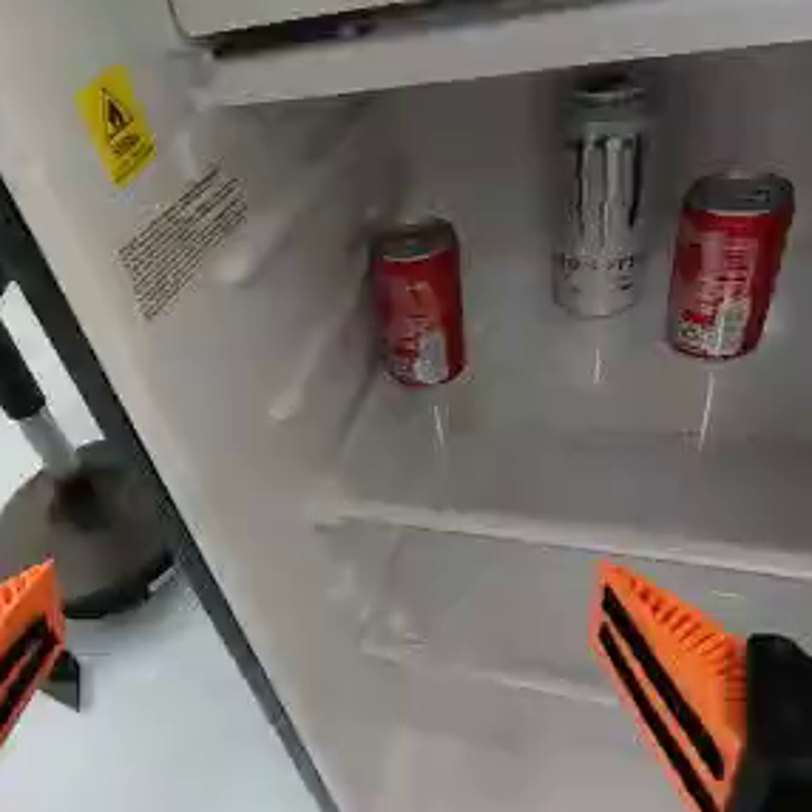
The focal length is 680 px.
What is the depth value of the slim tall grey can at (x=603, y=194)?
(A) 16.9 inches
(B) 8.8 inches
A
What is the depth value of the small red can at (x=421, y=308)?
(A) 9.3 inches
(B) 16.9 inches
B
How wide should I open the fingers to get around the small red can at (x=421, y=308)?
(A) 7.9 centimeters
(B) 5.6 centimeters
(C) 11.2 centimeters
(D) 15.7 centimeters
B
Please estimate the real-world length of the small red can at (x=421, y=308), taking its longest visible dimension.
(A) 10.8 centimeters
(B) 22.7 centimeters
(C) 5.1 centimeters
A
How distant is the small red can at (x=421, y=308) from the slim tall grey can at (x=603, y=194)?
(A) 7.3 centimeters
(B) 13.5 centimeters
B
